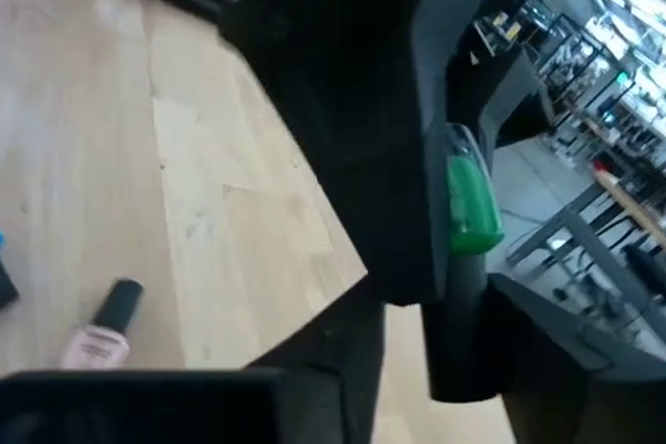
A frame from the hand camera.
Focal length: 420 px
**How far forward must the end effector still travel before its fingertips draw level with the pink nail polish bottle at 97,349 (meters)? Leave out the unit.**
0.060

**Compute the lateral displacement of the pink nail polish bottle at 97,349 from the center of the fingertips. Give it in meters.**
left: 0.146

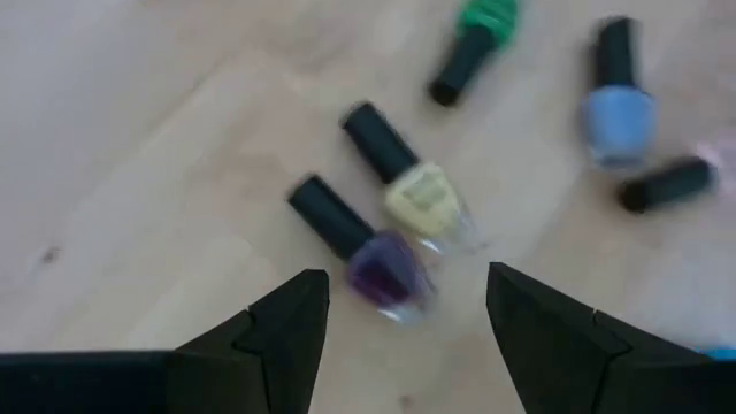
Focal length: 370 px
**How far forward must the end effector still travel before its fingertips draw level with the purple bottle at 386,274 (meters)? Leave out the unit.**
0.009

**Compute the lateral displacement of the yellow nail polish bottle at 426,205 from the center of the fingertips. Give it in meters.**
right: 0.010

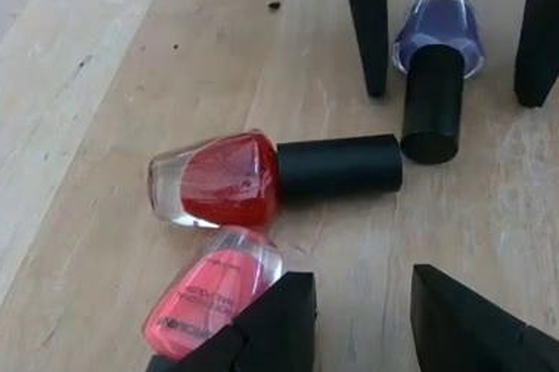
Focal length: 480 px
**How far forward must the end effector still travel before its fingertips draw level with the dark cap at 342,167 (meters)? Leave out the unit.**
0.020

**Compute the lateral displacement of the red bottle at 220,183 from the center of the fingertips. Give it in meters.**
left: 0.033

